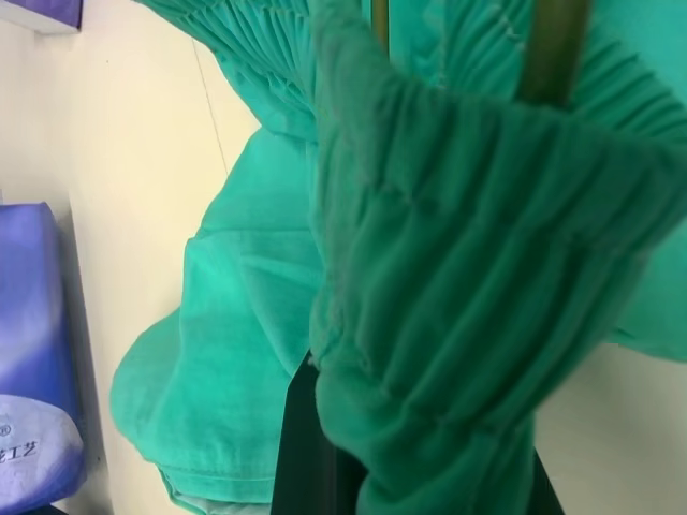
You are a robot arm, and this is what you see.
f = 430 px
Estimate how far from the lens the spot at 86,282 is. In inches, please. 14.4
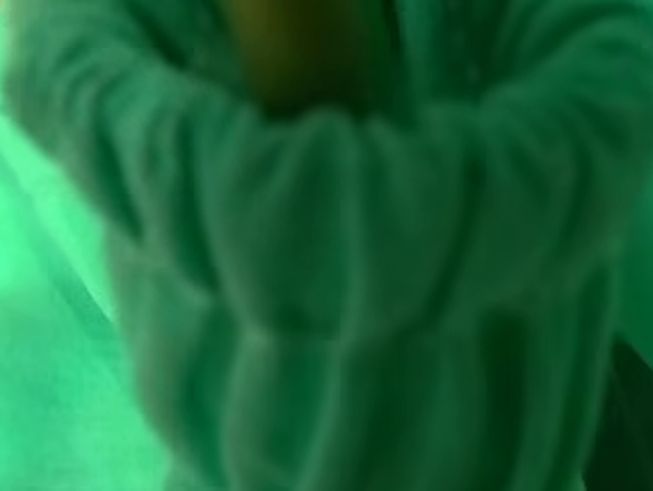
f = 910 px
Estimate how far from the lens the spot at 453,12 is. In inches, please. 2.4
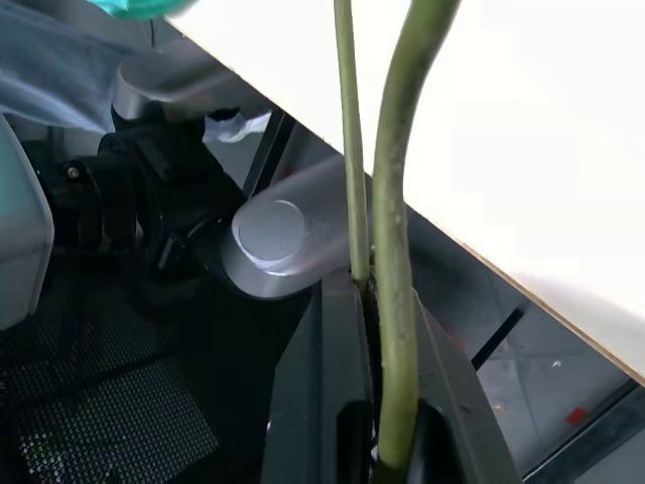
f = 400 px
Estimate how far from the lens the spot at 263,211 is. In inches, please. 13.3
